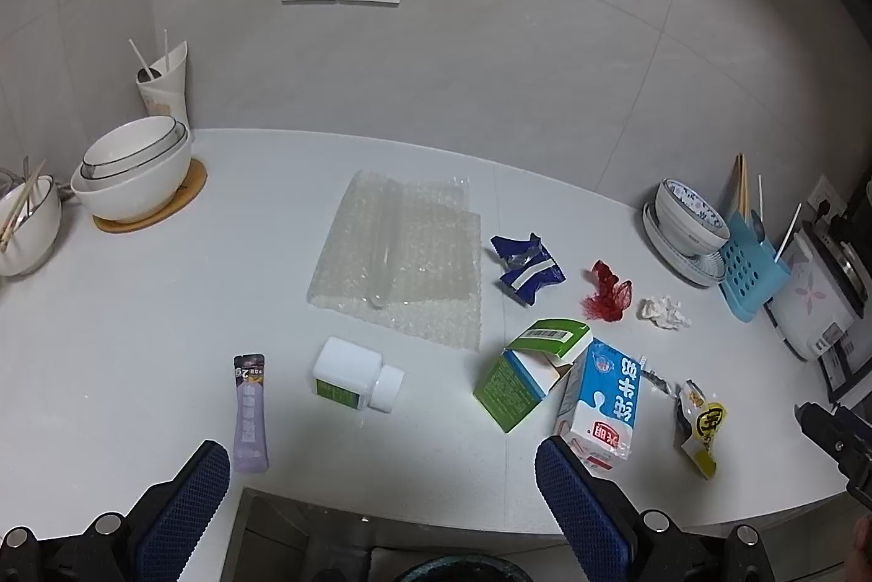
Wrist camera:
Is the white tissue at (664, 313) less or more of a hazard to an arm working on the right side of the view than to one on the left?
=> More
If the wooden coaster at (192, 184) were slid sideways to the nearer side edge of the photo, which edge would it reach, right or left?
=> Left
